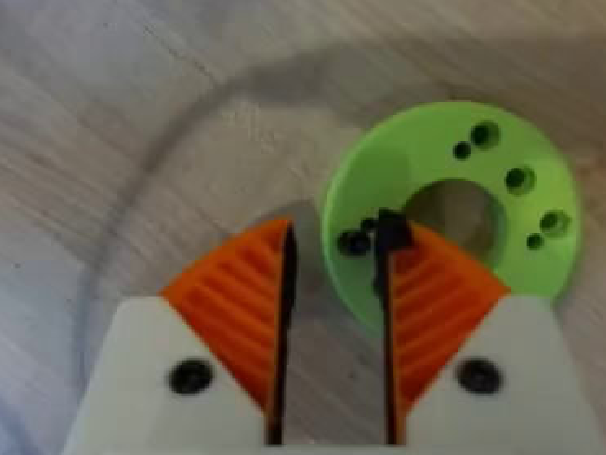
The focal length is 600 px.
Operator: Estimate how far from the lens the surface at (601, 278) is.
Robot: Around 223 mm.
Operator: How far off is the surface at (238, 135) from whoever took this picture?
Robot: Roughly 223 mm from the viewpoint.
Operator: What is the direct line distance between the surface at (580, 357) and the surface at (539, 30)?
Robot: Around 123 mm.
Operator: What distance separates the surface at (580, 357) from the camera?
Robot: 229 mm, roughly.
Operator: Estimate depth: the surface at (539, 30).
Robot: Roughly 209 mm from the viewpoint.
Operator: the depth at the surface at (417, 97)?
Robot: That's 216 mm.
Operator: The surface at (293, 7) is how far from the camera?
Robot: Close to 214 mm.
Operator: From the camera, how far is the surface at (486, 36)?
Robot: Approximately 211 mm.
